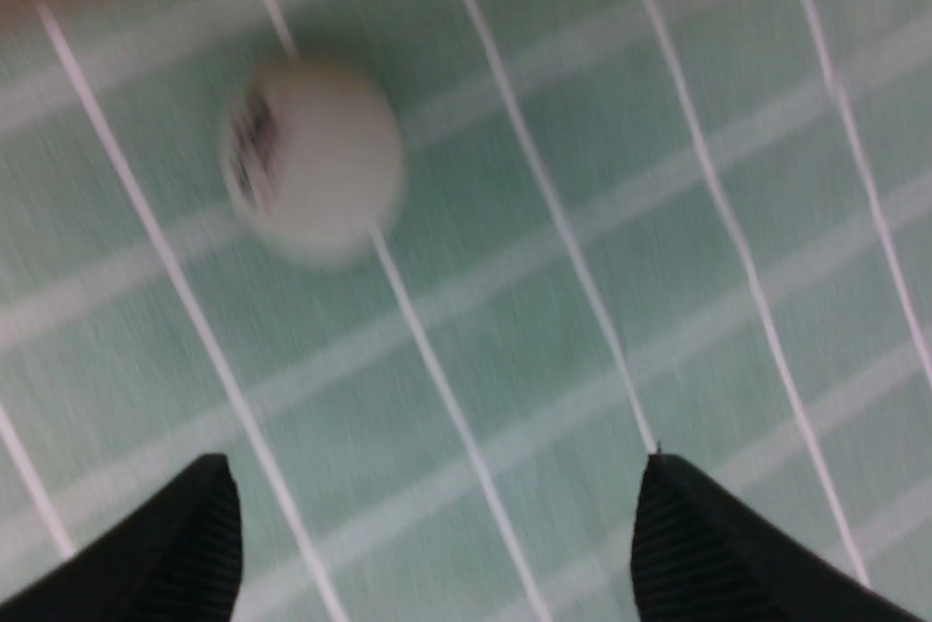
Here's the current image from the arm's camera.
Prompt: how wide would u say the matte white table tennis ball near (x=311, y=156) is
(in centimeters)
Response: 4.0cm

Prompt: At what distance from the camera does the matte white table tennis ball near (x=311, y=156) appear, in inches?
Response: 7.0in

